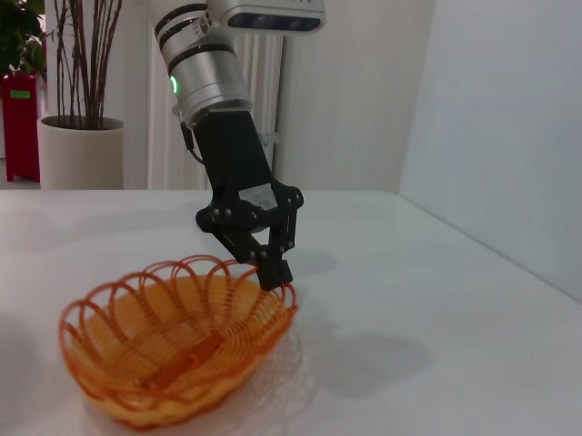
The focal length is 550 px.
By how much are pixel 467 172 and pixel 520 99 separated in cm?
12.0

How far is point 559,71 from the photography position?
594mm

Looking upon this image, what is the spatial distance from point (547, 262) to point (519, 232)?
0.055 metres

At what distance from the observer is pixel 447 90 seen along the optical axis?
0.780 m

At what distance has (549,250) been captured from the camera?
0.595m

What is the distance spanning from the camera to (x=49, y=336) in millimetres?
389

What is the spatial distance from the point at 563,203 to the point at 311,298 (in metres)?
0.291

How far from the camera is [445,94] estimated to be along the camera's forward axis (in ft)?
2.575

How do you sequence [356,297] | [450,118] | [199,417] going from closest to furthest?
[199,417]
[356,297]
[450,118]

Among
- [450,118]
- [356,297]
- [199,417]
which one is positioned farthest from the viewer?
[450,118]

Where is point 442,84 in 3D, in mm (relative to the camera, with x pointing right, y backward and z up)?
(208, -793, 194)

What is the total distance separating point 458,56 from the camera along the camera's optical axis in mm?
760

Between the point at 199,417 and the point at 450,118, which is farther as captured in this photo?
the point at 450,118

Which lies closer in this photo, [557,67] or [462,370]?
[462,370]

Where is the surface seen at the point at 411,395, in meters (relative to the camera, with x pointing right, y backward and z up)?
(0.077, -0.374, -0.119)

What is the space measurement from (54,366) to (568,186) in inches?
19.78

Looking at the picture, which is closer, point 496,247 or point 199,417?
point 199,417

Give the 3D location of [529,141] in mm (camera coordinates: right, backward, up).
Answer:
(263, -629, 89)

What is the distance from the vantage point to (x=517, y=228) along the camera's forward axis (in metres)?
0.641

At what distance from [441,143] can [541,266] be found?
0.253 metres

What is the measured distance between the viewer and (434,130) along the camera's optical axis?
0.806 m

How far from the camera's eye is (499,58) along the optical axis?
68.2 centimetres

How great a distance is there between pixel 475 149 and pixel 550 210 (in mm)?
153
